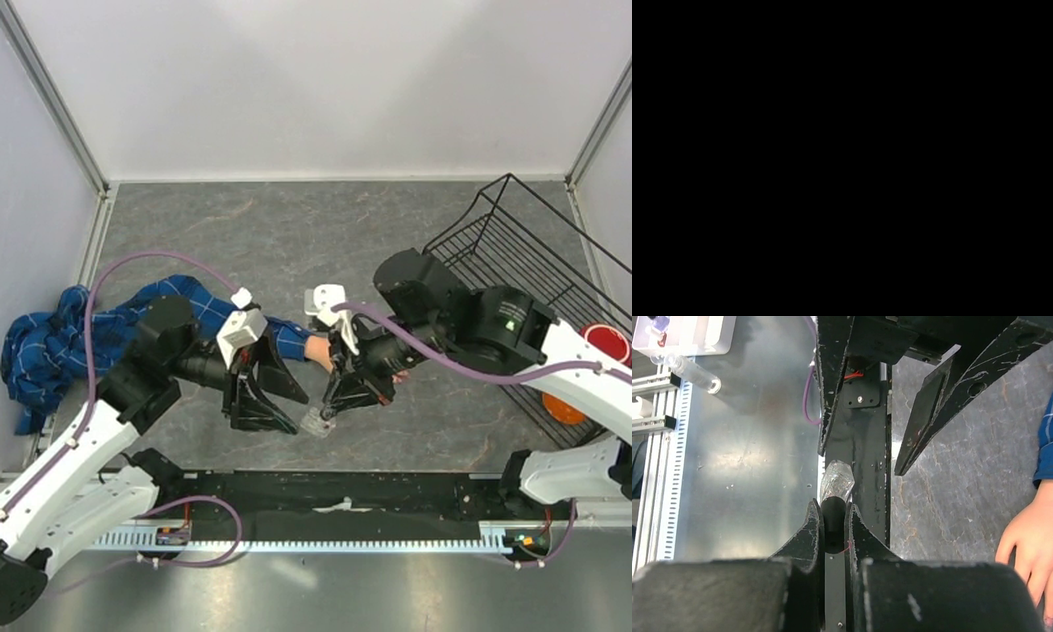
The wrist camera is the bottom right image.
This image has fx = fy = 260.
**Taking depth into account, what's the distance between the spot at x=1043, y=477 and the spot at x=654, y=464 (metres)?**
Approximately 0.777 metres.

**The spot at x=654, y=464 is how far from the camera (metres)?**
Its depth is about 0.626 metres.

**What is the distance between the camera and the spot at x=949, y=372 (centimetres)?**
Approximately 14.3 centimetres.

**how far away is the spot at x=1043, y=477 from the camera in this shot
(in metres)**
0.348 metres or so.

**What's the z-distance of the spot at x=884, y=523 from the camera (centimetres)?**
Close to 44.6 centimetres.

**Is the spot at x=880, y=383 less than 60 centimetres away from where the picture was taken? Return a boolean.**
True

